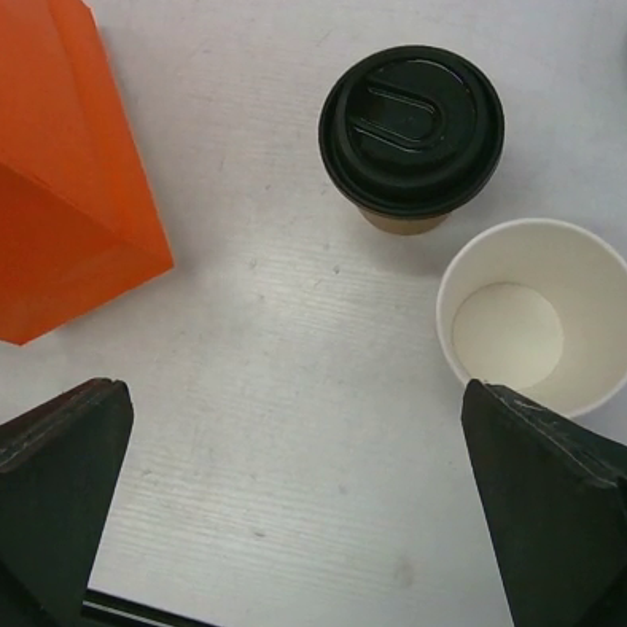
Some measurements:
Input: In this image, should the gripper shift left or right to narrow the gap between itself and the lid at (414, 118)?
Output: right
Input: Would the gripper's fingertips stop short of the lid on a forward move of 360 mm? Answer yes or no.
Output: no
